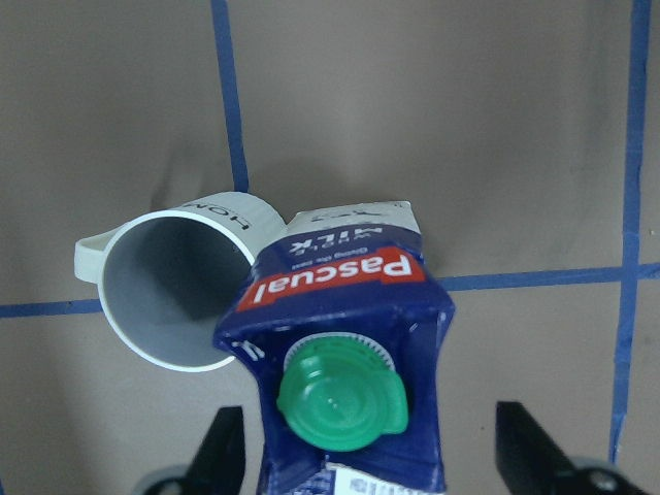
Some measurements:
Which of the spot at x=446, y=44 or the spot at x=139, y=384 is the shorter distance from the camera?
The spot at x=446, y=44
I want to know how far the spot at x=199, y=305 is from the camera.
0.307 metres
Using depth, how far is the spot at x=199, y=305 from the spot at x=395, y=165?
0.153 metres
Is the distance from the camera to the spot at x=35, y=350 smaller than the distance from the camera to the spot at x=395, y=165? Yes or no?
No
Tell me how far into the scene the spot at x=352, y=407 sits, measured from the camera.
0.128 metres
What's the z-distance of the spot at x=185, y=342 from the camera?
0.260 metres
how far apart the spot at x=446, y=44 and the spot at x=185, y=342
0.226 metres
